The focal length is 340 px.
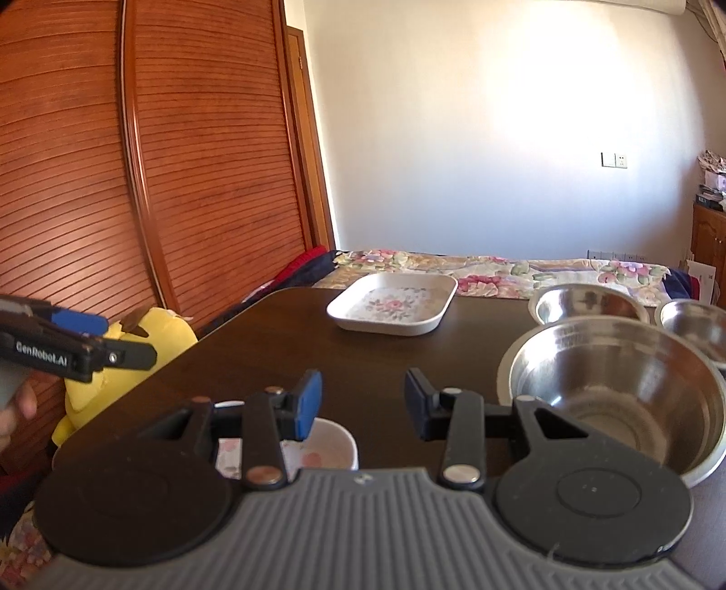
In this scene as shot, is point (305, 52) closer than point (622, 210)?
No

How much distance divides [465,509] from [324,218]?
2338 millimetres

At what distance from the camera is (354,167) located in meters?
2.16

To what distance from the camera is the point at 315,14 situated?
1.77 metres

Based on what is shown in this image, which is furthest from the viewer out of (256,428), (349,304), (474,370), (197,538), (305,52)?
(305,52)

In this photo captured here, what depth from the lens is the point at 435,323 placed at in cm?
35.0

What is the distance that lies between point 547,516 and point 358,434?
0.684ft

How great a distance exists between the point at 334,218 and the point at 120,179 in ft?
5.88

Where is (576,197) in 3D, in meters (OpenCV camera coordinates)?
(1.205, -0.576, 1.581)

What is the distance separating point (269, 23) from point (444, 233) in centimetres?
156.5

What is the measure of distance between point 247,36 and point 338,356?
122.6 cm

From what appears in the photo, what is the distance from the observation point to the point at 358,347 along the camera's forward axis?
353 mm

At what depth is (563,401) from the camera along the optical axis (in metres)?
0.21

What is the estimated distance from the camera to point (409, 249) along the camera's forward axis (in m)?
2.21

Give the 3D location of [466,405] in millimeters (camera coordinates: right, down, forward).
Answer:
(27, 29, 84)

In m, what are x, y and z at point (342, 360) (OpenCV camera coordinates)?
(-0.023, 0.063, 0.333)

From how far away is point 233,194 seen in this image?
0.99 m

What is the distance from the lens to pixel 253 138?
1030mm

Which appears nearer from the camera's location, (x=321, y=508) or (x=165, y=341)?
(x=321, y=508)

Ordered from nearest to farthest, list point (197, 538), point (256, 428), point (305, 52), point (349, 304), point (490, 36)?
point (197, 538) → point (256, 428) → point (349, 304) → point (490, 36) → point (305, 52)

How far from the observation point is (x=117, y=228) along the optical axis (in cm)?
67.7

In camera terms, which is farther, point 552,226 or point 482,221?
point 482,221

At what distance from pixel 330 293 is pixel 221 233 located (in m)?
0.64
